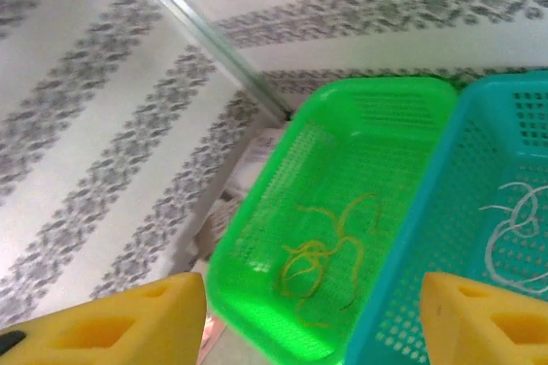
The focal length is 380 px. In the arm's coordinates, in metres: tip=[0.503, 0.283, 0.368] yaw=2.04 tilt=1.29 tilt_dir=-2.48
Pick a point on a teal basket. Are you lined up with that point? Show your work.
Teal basket: pixel (542, 128)
Spot straight below the gripper: below the image
Error right in the image ≈ 0.104 m
Error up in the image ≈ 0.268 m
Image right, in the arm's axes = (cos(yaw), sin(yaw)) = (cos(2.04), sin(2.04)) = (-0.452, 0.892)
Image up, in the arm's axes = (-sin(yaw), cos(yaw)) = (-0.892, -0.452)
Move = error right × image right + error up × image up = 0.104 × (-0.452, 0.892) + 0.268 × (-0.892, -0.452) = (-0.286, -0.028) m
New position = tip + move = (0.503, 0.283) + (-0.286, -0.028) = (0.217, 0.255) m
Length of the move = √((-0.286)² + (-0.028)²) = 0.287 m
Lined up (within 0.02 m)? 0.287 ≥ 0.02, so no
